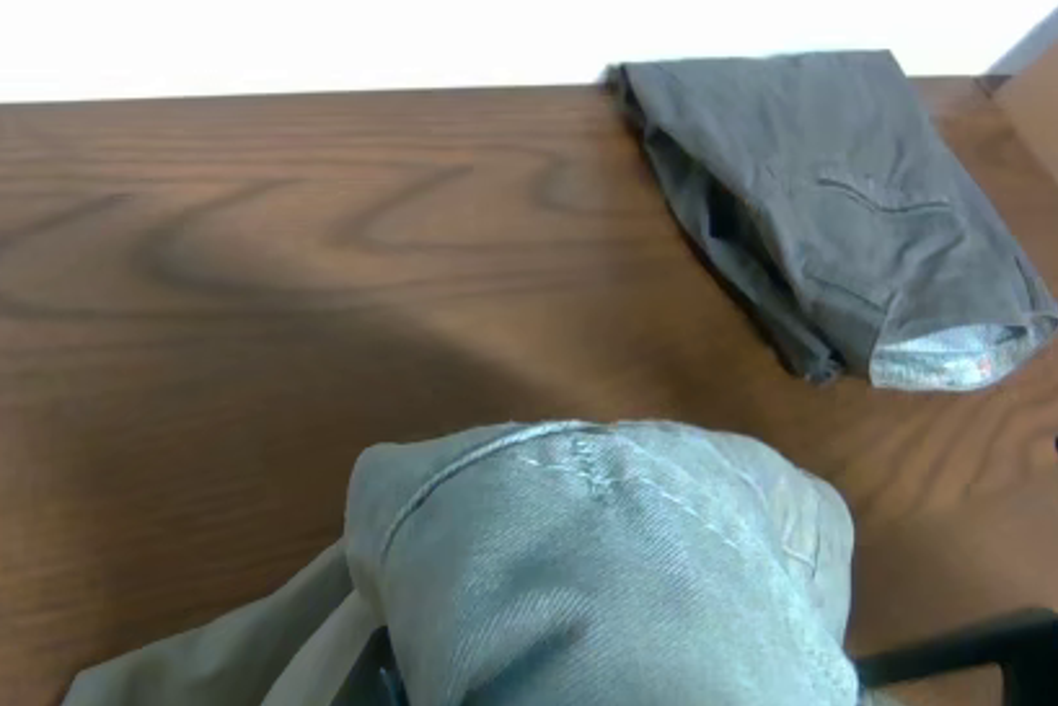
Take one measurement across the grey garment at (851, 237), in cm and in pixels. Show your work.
Physical size ≈ 26.2 cm
Edges: (732, 60), (953, 388)
Apparent size = √((953 − 732)² + (388 − 60)²) = 396 px
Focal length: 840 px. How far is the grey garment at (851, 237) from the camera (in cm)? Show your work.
Depth = focal length × physical size / apparent size = 840 × 26.2 / 396 = 55.6 cm
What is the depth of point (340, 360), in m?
0.42
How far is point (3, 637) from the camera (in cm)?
31.4
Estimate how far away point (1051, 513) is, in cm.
54.3
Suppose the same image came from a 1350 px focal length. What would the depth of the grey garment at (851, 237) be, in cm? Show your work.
Depth = focal length × physical size / apparent size = 1350 × 26.2 / 396 = 89.3 cm
